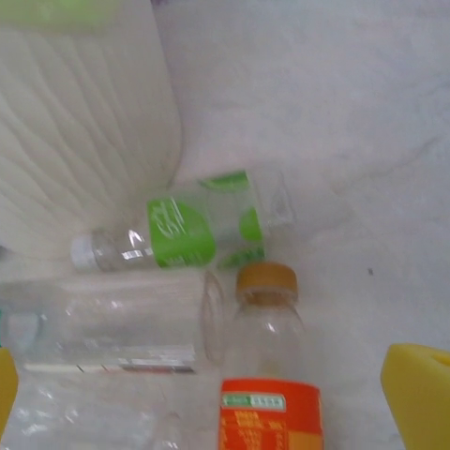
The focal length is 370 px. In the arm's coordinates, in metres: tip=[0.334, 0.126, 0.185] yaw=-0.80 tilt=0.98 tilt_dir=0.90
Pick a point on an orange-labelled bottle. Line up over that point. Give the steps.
Orange-labelled bottle: at (269, 403)
Spot straight below the gripper: (240, 397)
Offset right in the picture ≈ 0.015 m
Offset up in the picture ≈ -0.003 m
Picture right, in the arm's axes = (cos(yaw), sin(yaw)) = (cos(-0.80), sin(-0.80)) = (0.697, -0.717)
Picture up, in the arm's axes = (-sin(yaw), cos(yaw)) = (0.717, 0.697)
Move = offset right × picture right + offset up × picture up = 0.015 × (0.697, -0.717) + (-0.003) × (0.717, 0.697) = (0.008, -0.013) m
New position = tip + move = (0.334, 0.126) + (0.008, -0.013) = (0.342, 0.113) m
Distance to move = √(0.008² + (-0.013)²) = 0.015 m
Lined up already (within 0.02 m)? 0.015 < 0.02, so yes
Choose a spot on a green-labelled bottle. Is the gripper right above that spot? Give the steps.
Green-labelled bottle: at (187, 230)
Spot straight below the gripper: (240, 397)
Offset right in the picture ≈ -0.027 m
Offset up in the picture ≈ 0.100 m
Picture right, in the arm's axes = (cos(yaw), sin(yaw)) = (cos(-0.80), sin(-0.80)) = (0.697, -0.717)
Picture up, in the arm's axes = (-sin(yaw), cos(yaw)) = (0.717, 0.697)
Move = offset right × picture right + offset up × picture up = -0.027 × (0.697, -0.717) + 0.100 × (0.717, 0.697) = (0.053, 0.089) m
New position = tip + move = (0.334, 0.126) + (0.053, 0.089) = (0.387, 0.215) m
Distance to move = √(0.053² + 0.089²) = 0.104 m
Lined up (within 0.02 m)? 0.104 ≥ 0.02, so no
